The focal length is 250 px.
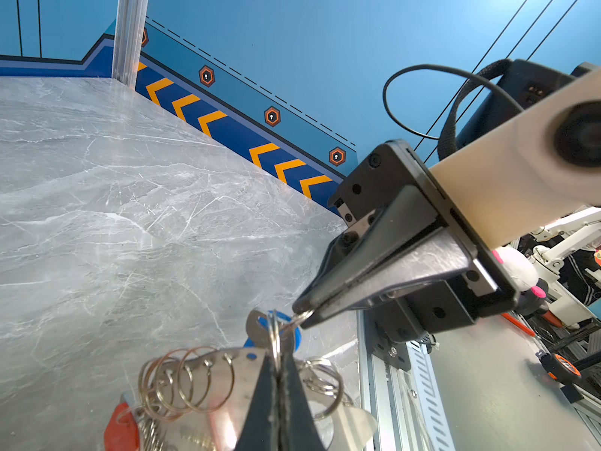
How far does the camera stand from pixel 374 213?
146mm

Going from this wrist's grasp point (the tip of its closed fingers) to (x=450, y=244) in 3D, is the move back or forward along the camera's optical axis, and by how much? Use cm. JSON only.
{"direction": "forward", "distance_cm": 3.2}

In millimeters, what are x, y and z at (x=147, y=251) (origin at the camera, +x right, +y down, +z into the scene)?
(-188, 30, 295)

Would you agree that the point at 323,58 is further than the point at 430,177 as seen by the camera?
Yes

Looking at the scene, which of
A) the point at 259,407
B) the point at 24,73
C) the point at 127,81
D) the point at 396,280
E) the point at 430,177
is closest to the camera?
the point at 259,407

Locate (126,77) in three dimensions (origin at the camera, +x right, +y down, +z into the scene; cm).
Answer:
(-47.4, -37.5, 63.9)

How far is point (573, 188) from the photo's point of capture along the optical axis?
0.098 meters

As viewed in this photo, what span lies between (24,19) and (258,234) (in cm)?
56.1

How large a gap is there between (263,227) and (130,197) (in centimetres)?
21.3

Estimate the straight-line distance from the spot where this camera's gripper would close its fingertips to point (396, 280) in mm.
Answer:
59

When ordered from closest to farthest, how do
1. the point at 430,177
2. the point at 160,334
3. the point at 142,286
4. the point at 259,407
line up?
the point at 259,407, the point at 430,177, the point at 160,334, the point at 142,286

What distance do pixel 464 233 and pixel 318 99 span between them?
57.1 cm

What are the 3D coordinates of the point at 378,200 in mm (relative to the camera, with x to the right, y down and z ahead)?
(47, -15, 160)

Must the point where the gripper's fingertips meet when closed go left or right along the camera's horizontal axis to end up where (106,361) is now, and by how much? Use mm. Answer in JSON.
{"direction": "left", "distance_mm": 154}

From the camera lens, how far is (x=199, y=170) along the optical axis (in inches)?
19.07

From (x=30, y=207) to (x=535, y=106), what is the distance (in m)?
0.415

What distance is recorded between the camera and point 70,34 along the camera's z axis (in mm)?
491

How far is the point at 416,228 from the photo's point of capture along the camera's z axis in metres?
0.125

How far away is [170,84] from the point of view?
65.2 centimetres

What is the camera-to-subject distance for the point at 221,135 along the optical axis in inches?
27.10

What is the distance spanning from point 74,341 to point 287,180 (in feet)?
1.904

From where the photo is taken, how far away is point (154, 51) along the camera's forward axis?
62.4cm

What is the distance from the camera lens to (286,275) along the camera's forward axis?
1.299ft

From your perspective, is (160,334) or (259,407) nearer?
(259,407)

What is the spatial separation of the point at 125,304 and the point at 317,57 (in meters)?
0.598

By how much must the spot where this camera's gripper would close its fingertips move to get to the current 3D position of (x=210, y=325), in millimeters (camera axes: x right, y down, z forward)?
(-90, 53, 177)
